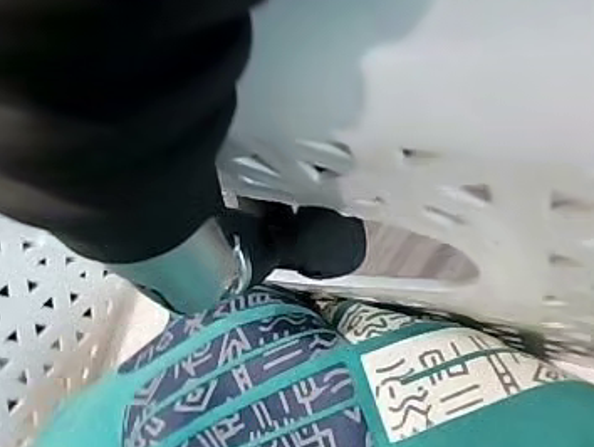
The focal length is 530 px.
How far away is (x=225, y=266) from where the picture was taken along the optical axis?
100 millimetres

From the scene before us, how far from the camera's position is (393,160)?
63 millimetres

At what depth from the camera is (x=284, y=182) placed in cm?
8.4

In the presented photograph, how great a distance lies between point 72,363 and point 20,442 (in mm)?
38

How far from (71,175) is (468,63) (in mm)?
42

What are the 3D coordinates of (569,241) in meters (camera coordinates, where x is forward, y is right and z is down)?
(0.066, 0.035, 0.002)

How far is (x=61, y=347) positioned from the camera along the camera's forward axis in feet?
0.827

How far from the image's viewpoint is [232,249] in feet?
0.330

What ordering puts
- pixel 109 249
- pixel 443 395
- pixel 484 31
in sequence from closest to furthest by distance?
pixel 484 31 < pixel 109 249 < pixel 443 395

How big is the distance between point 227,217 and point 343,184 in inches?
1.24

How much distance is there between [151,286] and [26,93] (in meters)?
0.048

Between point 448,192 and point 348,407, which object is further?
point 348,407

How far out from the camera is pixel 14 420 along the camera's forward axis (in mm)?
237

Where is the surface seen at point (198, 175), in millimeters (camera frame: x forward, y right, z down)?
(70, -12, -6)

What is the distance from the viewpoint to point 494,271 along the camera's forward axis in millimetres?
91

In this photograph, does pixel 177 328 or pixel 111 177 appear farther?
pixel 177 328

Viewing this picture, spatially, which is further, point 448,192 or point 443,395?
point 443,395

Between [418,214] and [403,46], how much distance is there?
0.030 metres

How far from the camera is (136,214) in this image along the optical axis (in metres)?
0.070

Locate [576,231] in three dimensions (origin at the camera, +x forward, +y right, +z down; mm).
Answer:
(63, 34, 1)

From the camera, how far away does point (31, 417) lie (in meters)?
0.241

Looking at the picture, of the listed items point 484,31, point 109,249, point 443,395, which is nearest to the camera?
point 484,31
